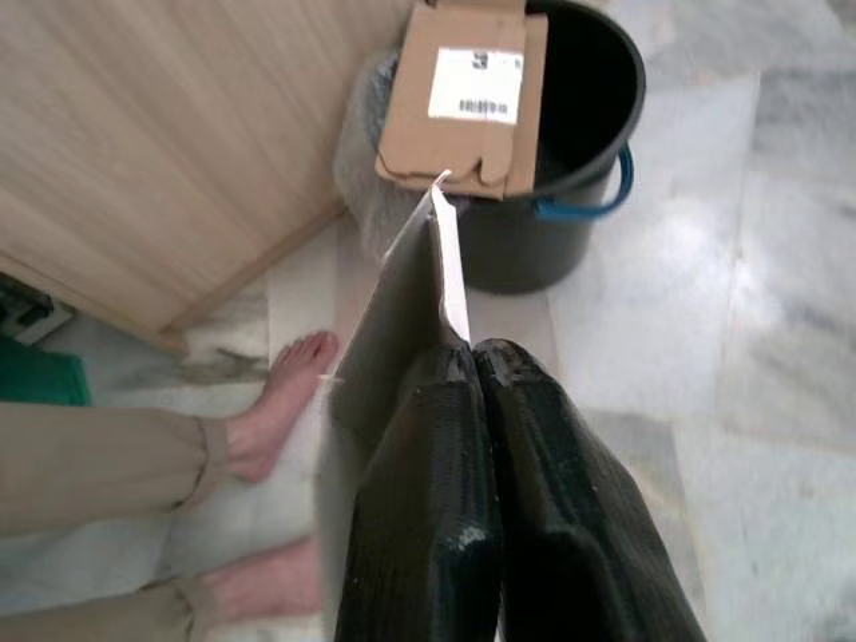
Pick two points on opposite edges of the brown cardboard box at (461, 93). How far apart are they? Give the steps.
True size ~ 15.9 cm
Edge pixels: (395, 85), (539, 103)
Apparent size = sqrt((539 - 395)**2 + (103 - 85)**2) = 145 px
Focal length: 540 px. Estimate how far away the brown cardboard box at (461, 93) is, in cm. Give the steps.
Depth = focal length * true size / apparent size = 540 * 15.9 / 145 = 59.2 cm
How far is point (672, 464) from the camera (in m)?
0.678
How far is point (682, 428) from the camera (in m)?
0.693
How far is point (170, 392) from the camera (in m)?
0.891
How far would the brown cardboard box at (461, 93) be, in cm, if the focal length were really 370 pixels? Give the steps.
Depth = focal length * true size / apparent size = 370 * 15.9 / 145 = 40.6 cm
